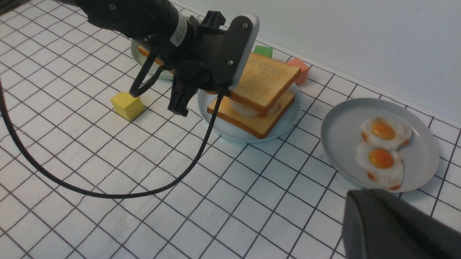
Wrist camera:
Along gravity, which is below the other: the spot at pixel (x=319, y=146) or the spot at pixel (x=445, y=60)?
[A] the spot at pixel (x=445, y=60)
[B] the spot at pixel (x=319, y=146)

[B]

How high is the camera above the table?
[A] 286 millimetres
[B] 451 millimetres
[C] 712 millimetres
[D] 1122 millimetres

[B]

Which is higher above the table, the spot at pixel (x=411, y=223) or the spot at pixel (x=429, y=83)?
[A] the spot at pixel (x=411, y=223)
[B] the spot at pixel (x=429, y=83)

[A]

